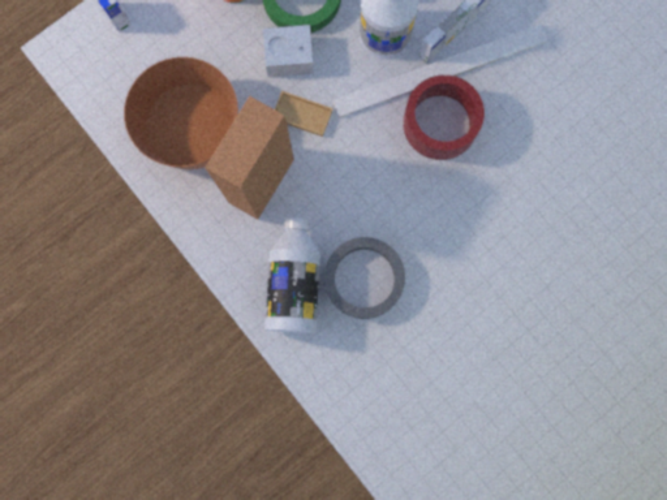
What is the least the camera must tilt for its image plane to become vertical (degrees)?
81
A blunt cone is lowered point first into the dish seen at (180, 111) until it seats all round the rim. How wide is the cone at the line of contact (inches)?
5
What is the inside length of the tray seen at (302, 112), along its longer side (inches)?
3
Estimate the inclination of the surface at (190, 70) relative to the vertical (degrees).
11
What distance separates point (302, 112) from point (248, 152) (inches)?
8
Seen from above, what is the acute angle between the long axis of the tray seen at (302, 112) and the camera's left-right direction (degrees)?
20
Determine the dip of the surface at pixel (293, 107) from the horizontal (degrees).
1
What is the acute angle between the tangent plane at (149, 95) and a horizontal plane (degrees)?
78
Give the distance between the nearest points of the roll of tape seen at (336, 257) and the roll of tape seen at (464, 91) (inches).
5
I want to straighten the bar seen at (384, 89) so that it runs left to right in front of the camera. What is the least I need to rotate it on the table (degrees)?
21
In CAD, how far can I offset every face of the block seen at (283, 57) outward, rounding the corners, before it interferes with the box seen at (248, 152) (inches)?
4
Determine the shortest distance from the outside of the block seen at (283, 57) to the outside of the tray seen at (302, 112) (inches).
1
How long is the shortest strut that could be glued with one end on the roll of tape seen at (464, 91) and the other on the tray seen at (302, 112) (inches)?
4
